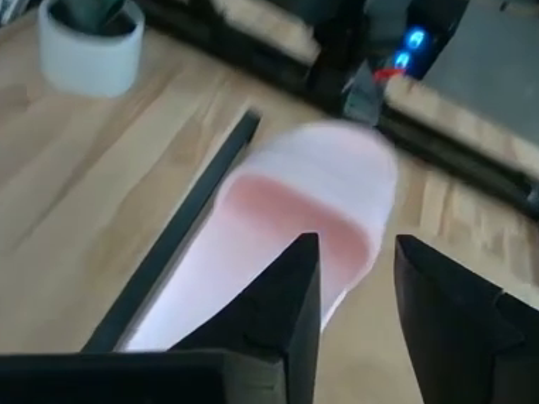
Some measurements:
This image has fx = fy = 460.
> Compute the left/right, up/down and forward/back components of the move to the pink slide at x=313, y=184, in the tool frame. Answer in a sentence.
Measured from the fingertips in gripper coordinates, the pink slide at x=313, y=184 lies 1.7 cm left, 4.0 cm down and 14.4 cm forward.
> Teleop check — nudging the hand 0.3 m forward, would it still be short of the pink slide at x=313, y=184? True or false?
False.
